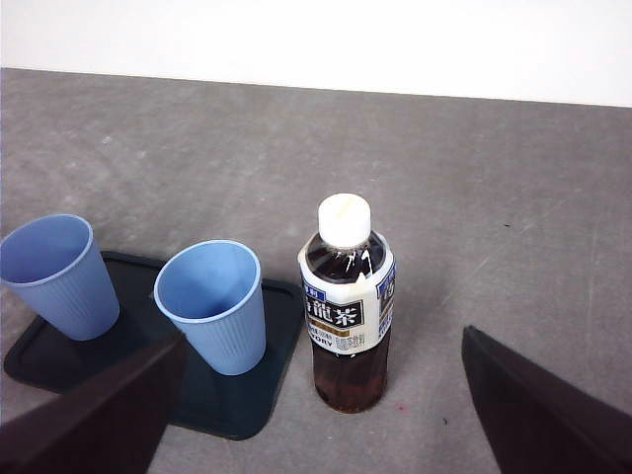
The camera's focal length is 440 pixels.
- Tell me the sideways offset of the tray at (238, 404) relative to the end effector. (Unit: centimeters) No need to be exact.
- 7 centimeters to the left.
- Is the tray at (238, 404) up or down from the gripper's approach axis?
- Move the gripper down.
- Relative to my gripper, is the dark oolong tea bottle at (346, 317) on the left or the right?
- Right.
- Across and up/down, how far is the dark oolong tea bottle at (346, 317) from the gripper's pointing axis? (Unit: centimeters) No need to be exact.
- 1 centimeter to the right; 8 centimeters down.
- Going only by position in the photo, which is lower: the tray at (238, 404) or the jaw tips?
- The tray at (238, 404) is lower in the photo.
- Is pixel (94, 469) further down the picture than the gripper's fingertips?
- Yes.
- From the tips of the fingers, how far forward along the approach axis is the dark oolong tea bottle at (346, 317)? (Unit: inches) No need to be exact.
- 5 inches.
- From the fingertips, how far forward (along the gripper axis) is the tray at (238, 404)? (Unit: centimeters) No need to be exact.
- 20 centimeters.
